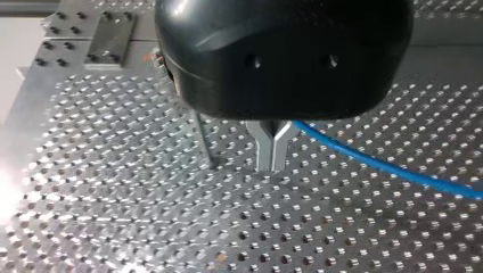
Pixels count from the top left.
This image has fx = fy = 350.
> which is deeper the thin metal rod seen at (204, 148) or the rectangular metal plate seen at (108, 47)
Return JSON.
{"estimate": "rectangular metal plate"}
